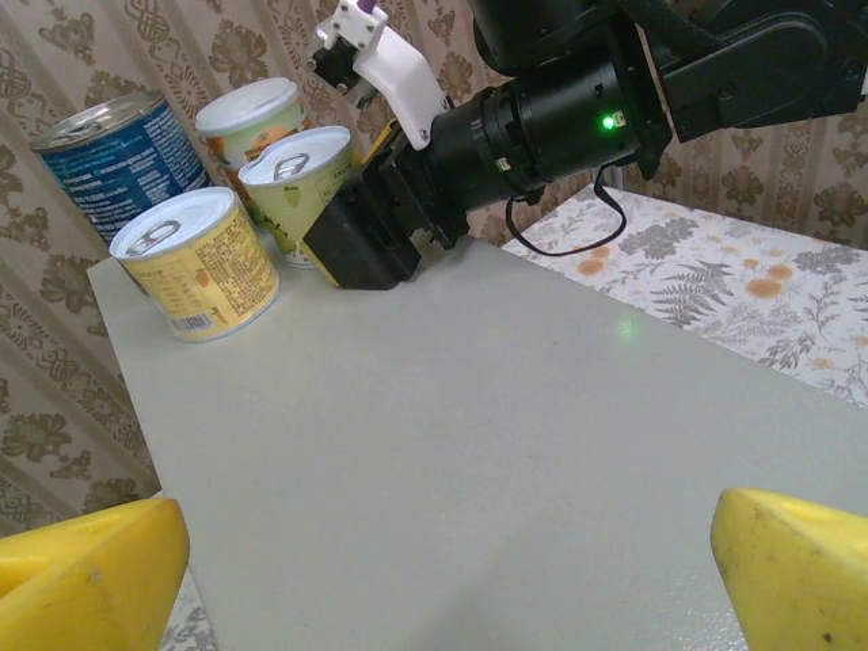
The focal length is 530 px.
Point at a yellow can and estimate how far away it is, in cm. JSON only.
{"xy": [194, 251], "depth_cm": 28.0}
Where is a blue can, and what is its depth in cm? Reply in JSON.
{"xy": [122, 156], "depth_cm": 30.9}
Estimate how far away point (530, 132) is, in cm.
24.9
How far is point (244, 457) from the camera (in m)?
0.23
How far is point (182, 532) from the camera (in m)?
0.10
